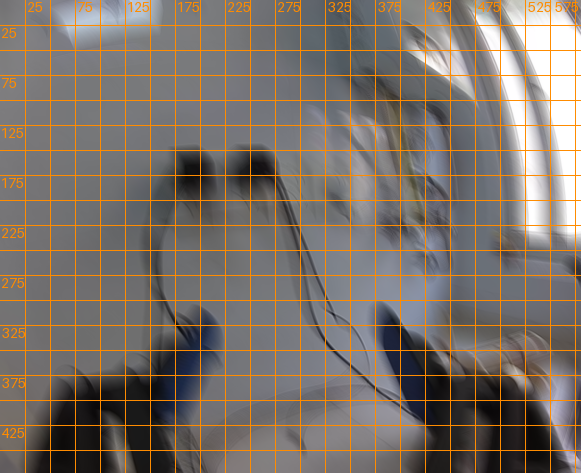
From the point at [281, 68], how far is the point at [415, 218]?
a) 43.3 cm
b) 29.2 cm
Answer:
a)
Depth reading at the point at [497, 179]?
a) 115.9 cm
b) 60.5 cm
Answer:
b)
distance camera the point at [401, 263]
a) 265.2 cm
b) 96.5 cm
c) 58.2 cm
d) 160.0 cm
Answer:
c)
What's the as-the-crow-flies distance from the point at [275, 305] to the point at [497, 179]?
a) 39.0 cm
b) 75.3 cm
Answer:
b)
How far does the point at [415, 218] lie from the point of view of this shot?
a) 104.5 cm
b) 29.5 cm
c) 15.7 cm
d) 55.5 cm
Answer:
d)
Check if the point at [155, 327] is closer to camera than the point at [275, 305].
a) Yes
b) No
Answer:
a)
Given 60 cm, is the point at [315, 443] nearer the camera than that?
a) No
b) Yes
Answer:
b)
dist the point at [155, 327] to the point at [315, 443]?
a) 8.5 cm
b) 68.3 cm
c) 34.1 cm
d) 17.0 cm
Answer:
c)
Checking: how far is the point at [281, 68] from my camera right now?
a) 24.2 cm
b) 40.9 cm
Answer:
b)
